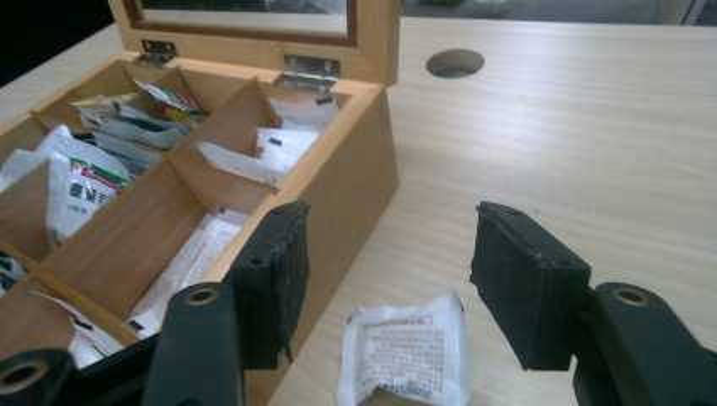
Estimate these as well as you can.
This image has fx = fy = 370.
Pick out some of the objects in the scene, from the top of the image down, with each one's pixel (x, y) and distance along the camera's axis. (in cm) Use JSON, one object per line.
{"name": "wooden tea box", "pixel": [232, 65], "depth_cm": 22.8}
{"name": "white tea bag packet", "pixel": [313, 114], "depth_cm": 20.3}
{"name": "white tea bag packet", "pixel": [286, 124], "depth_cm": 22.3}
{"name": "white tea bag packet", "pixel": [301, 139], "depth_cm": 20.7}
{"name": "white tea bag packet", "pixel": [220, 158], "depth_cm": 17.1}
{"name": "white tea bag packet", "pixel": [278, 158], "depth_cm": 20.5}
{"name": "white tea bag packet", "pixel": [83, 178], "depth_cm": 19.0}
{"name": "white tea bag packet", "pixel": [213, 234], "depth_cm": 17.7}
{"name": "white tea bag packet", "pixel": [90, 344], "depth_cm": 14.9}
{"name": "white tea bag packet", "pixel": [415, 352], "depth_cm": 15.2}

